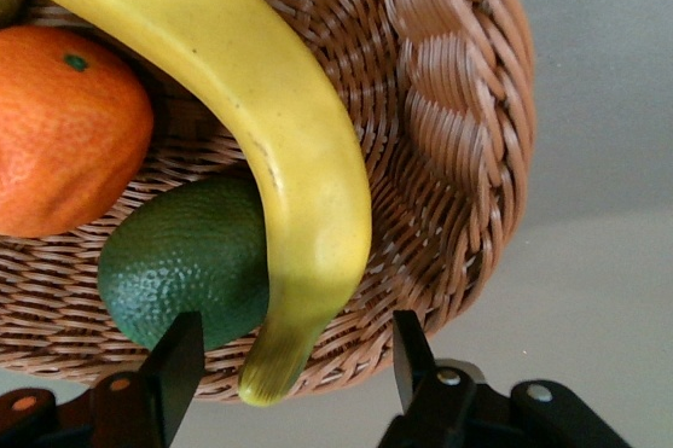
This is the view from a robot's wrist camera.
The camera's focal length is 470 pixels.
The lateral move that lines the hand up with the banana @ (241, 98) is 1.5 centimetres left.
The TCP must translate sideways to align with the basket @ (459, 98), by 4.9 centimetres right.
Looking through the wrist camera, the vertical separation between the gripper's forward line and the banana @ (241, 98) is 8.0 centimetres up.
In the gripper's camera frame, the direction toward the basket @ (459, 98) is up.
